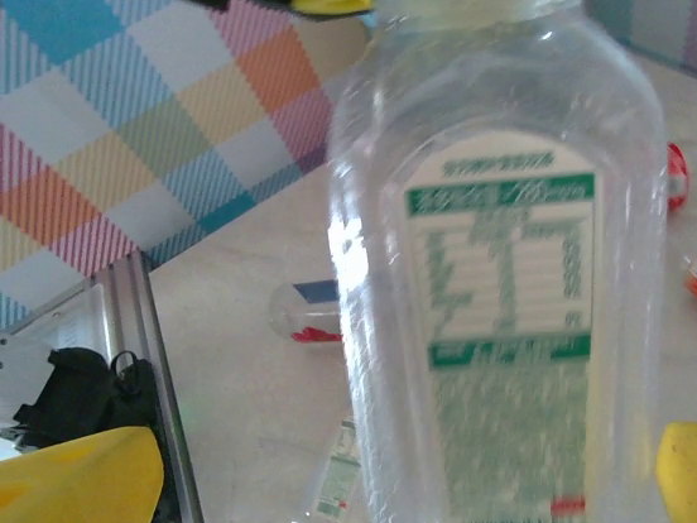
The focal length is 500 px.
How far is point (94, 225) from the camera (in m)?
0.676
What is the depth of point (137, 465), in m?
0.086
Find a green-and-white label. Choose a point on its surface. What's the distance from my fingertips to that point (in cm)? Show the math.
Where the fingertips would meet: at (406, 451), depth ≈ 9.3 cm
Green-and-white label: at (503, 230), depth ≈ 7.9 cm
Forward = object depth - fingertip depth = 7.9 - 9.3 = -1.4 cm
Right of the fingertips ≈ 1.5 cm
Down from the fingertips ≈ -4.0 cm
Distance = sqrt(forward^2 + right^2 + down^2) = sqrt((-1.4)^2 + 1.5^2 + (-4.0)^2) = 4.5 cm
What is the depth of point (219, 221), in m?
0.763
